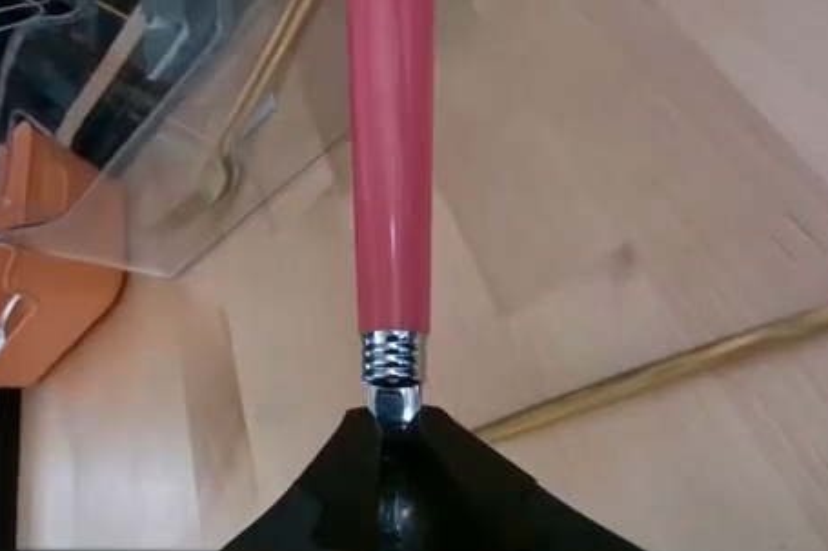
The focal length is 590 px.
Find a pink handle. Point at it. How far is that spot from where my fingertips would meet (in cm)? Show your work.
Where the fingertips would meet: at (390, 432), depth ~ 11.0 cm
Pink handle: at (377, 148), depth ~ 10.5 cm
Forward = object depth - fingertip depth = 10.5 - 11.0 = -0.5 cm
Right of the fingertips ~ -0.3 cm
Down from the fingertips ~ -5.1 cm
Total distance = sqrt(forward**2 + right**2 + down**2) = sqrt((-0.5)**2 + (-0.3)**2 + (-5.1)**2) = 5.1 cm
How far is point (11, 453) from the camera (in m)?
0.489
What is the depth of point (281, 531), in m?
0.062
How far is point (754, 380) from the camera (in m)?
0.150
